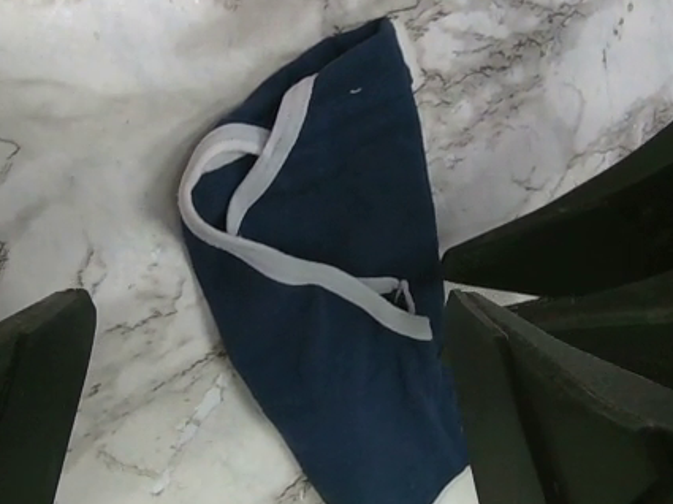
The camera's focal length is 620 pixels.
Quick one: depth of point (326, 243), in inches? ~8.6 in
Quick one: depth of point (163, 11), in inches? ~6.8 in
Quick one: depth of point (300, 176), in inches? ~8.1 in
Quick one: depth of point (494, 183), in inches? ~11.7 in
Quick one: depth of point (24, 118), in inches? ~6.1 in
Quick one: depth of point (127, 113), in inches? ~6.8 in
